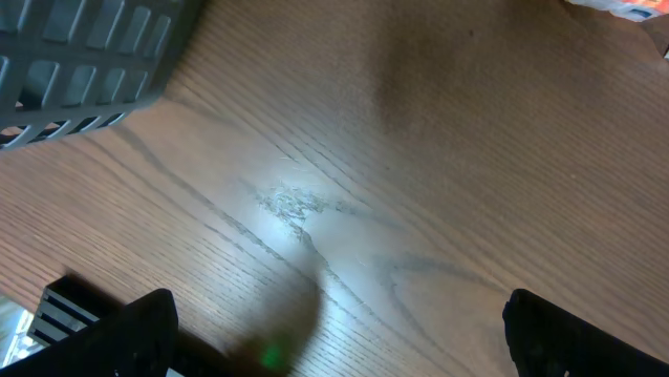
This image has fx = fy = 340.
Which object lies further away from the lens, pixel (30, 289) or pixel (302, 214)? pixel (30, 289)
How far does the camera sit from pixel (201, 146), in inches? about 10 inches
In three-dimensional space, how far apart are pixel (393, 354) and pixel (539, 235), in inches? about 6 inches
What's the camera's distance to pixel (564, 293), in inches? about 10 inches
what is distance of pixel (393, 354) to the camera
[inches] about 11 inches
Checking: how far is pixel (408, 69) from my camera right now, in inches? about 9 inches
